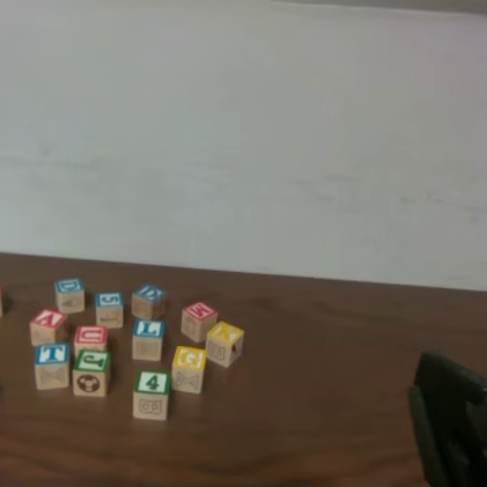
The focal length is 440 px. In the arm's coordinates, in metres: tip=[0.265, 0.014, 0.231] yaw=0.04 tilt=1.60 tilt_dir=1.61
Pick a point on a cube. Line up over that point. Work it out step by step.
Cube: at (92, 376)
Spot straight below the gripper: below the picture
Error right in the picture ≈ -0.070 m
Error up in the picture ≈ 0.248 m
Picture right, in the arm's axes = (cos(yaw), sin(yaw)) = (cos(0.04), sin(0.04)) = (0.999, 0.040)
Picture up, in the arm's axes = (-sin(yaw), cos(yaw)) = (-0.040, 0.999)
Move = error right × picture right + error up × picture up = -0.070 × (0.999, 0.040) + 0.248 × (-0.040, 0.999) = (-0.080, 0.245) m
Goal = tip + move = (0.265, 0.014) + (-0.080, 0.245) = (0.185, 0.259) m
Distance to move = √((-0.080)² + 0.245²) = 0.258 m
Lined up before moving (within 0.02 m)? 0.258 ≥ 0.02, so no
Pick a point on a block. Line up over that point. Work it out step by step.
Block: at (152, 380)
Spot straight below the gripper: below the picture
Error right in the picture ≈ -0.014 m
Error up in the picture ≈ 0.241 m
Picture right, in the arm's axes = (cos(yaw), sin(yaw)) = (cos(0.04), sin(0.04)) = (0.999, 0.040)
Picture up, in the arm's axes = (-sin(yaw), cos(yaw)) = (-0.040, 0.999)
Move = error right × picture right + error up × picture up = -0.014 × (0.999, 0.040) + 0.241 × (-0.040, 0.999) = (-0.024, 0.240) m
Goal = tip + move = (0.265, 0.014) + (-0.024, 0.240) = (0.241, 0.254) m
Distance to move = √((-0.024)² + 0.240²) = 0.241 m
Lined up before moving (within 0.02 m)? 0.241 ≥ 0.02, so no
